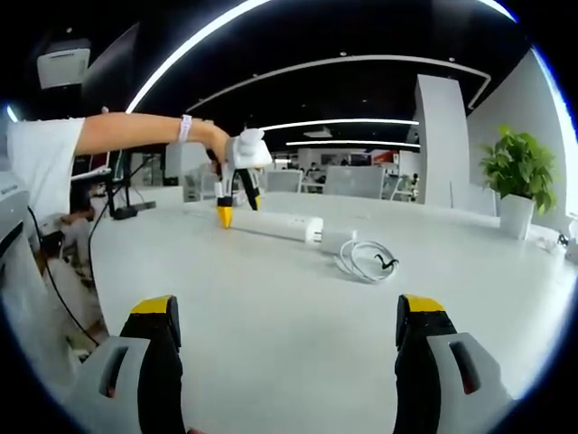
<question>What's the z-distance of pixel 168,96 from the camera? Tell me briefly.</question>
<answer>Depth: 292.2 centimeters.</answer>
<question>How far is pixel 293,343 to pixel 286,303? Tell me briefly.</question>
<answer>I'd say 4.9 centimeters.</answer>
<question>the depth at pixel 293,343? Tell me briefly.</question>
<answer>It's roughly 11.4 centimeters from the lens.</answer>
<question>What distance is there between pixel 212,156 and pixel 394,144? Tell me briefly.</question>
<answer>That's roughly 493.5 centimeters.</answer>
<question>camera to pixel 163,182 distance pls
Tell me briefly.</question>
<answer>I'd say 445.9 centimeters.</answer>
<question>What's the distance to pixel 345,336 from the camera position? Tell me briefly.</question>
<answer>Roughly 11.8 centimeters.</answer>
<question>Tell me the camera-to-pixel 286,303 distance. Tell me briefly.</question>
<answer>The camera is 16.2 centimeters from pixel 286,303.</answer>
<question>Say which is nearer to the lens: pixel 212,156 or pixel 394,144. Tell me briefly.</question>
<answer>Pixel 212,156 sits closer.</answer>
